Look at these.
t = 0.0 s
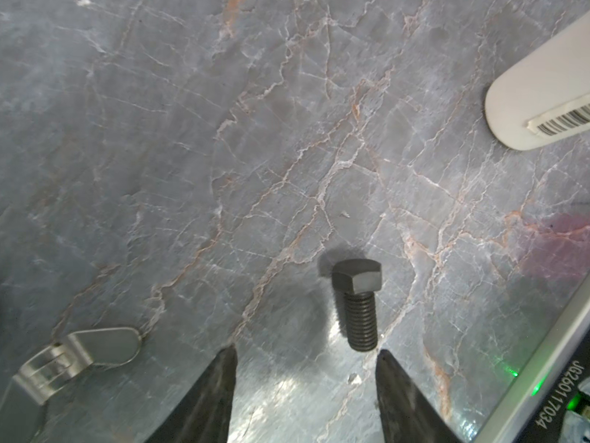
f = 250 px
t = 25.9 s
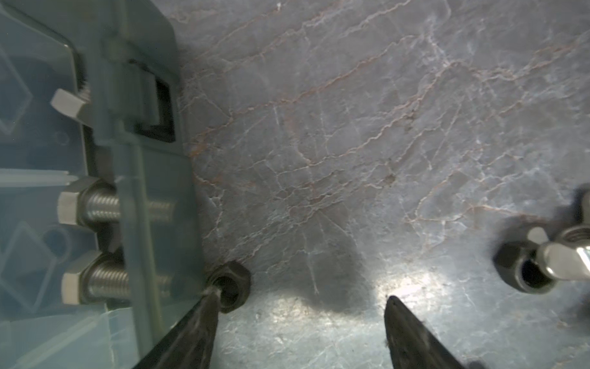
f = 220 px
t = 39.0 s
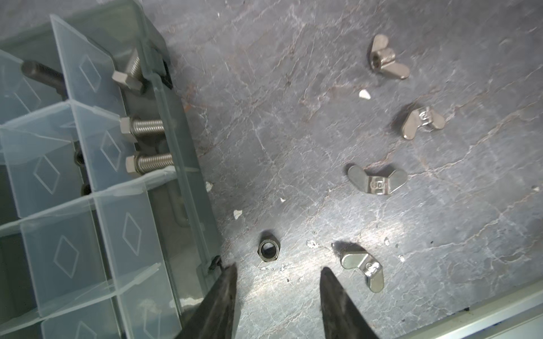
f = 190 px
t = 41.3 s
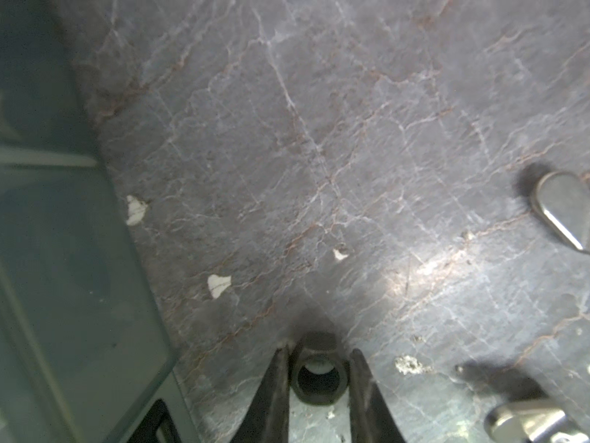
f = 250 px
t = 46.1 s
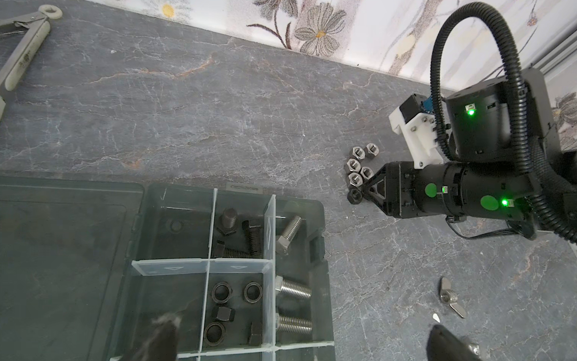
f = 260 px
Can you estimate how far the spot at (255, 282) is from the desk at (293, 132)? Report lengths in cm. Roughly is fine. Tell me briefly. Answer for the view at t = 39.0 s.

Around 15 cm.

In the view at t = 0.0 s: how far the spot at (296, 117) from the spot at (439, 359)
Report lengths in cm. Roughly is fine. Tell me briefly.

15 cm

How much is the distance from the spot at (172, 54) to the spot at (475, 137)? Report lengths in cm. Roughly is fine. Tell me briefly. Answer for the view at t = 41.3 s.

Roughly 11 cm.

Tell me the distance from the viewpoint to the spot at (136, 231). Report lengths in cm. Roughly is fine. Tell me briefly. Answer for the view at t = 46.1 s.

Maybe 25 cm.

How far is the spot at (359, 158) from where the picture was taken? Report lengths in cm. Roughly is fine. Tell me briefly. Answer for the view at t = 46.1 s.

43 cm.

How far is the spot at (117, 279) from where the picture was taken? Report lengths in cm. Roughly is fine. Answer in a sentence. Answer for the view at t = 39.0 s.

That's 14 cm.

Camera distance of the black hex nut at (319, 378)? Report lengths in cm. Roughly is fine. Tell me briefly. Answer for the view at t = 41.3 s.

Maybe 10 cm.

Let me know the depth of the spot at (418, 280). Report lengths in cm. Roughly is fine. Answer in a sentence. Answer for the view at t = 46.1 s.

The spot at (418, 280) sits about 36 cm away.

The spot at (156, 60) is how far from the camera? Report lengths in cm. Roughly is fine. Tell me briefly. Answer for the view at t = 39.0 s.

Maybe 17 cm.

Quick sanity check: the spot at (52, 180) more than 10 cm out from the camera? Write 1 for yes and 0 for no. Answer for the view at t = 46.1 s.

1

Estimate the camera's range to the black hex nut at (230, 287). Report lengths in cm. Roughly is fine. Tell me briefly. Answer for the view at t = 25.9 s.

Estimated at 12 cm.

